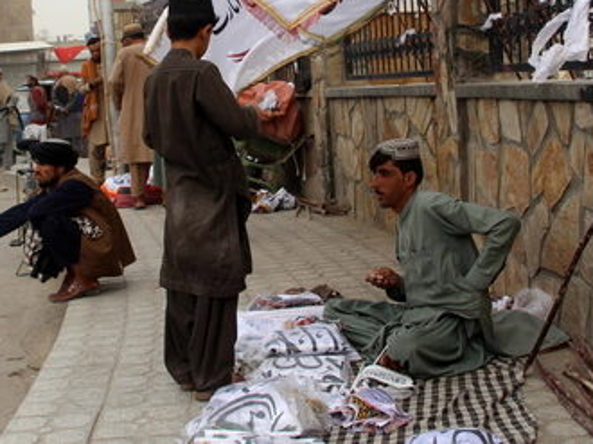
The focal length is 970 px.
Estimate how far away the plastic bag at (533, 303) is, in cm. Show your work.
Opposite edges: (512, 296), (551, 307)
Real span: about 18.9 cm
Span in the image = sqrt((551 - 512)^2 + (307 - 296)^2) = 41 px
Depth = focal length * real span / span in the image = 970 * 18.9 / 41 = 447.1 cm
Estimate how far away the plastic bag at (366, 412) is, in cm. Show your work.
Opposite edges: (331, 414), (409, 414)
Real span: about 28.4 cm
Span in the image = 409 - 331 = 78 px
Depth = focal length * real span / span in the image = 970 * 28.4 / 78 = 353.2 cm
